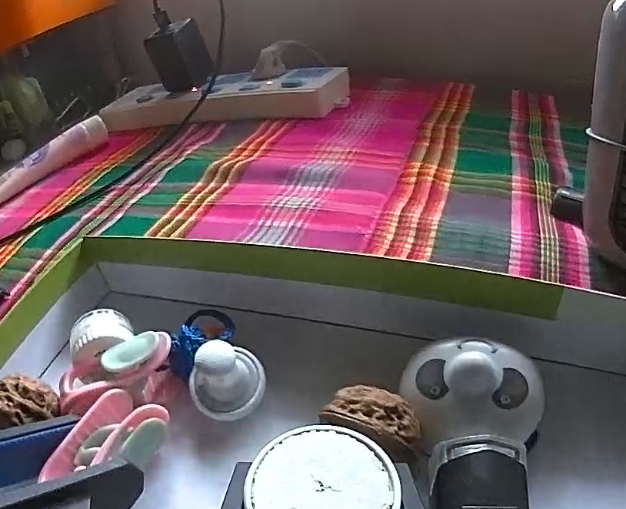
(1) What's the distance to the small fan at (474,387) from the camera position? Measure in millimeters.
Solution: 126 mm
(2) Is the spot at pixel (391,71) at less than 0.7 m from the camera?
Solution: Yes
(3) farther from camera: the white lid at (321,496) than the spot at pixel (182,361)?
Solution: No
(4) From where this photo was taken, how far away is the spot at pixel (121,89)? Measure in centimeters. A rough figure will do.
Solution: 60 cm
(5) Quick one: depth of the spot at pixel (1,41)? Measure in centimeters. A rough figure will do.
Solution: 41 cm
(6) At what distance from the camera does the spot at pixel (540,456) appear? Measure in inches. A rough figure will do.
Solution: 5 in
